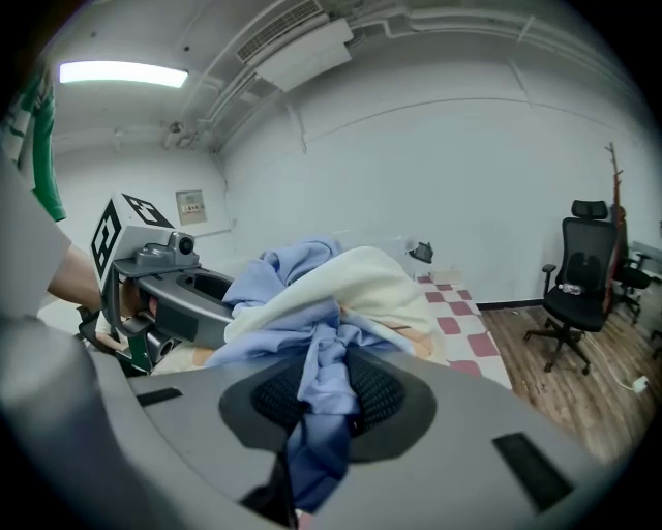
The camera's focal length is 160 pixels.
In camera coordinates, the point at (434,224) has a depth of 1.26 m.
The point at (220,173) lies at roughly 2.18 m from the camera.
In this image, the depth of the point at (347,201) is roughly 1.55 m.
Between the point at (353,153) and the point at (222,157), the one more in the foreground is the point at (353,153).
